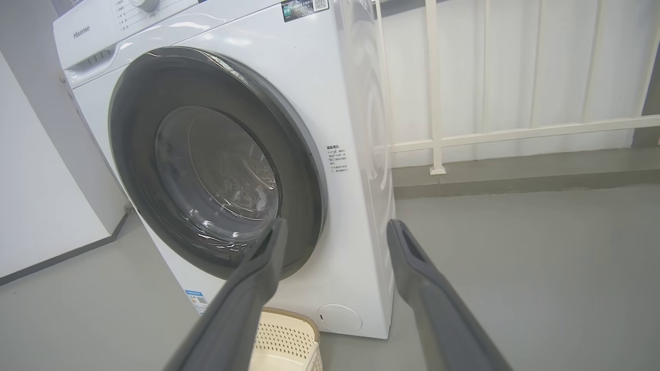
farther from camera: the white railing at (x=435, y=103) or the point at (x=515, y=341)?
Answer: For the white railing at (x=435, y=103) versus the point at (x=515, y=341), the deeper object is the white railing at (x=435, y=103).
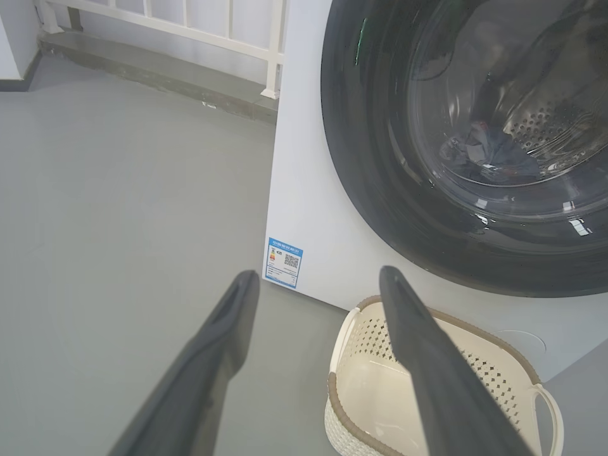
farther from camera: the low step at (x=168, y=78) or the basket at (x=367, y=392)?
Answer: For the low step at (x=168, y=78) versus the basket at (x=367, y=392), the deeper object is the low step.
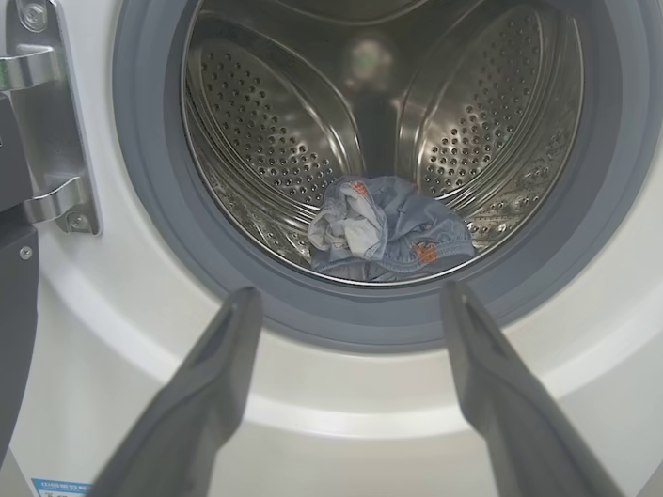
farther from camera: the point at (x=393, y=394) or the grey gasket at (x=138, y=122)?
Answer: For the point at (x=393, y=394) versus the grey gasket at (x=138, y=122), the deeper object is the point at (x=393, y=394).
